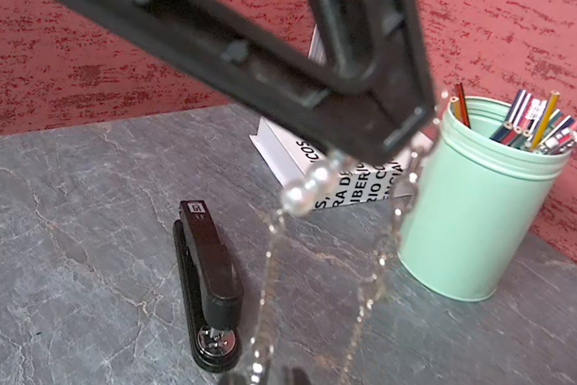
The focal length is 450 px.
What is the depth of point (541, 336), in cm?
41.7
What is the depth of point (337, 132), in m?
0.071
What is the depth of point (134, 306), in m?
0.370
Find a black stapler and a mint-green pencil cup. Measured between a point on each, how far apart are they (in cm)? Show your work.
Black stapler: pixel (208, 275), depth ≈ 33.3 cm
Mint-green pencil cup: pixel (486, 183), depth ≈ 38.2 cm
Difference across the image ≈ 23.7 cm
Depth difference = 38.2 − 33.3 = 4.9 cm
Distance = √(difference across the image² + depth difference²) = √(23.7² + 4.9²) = 24.2 cm
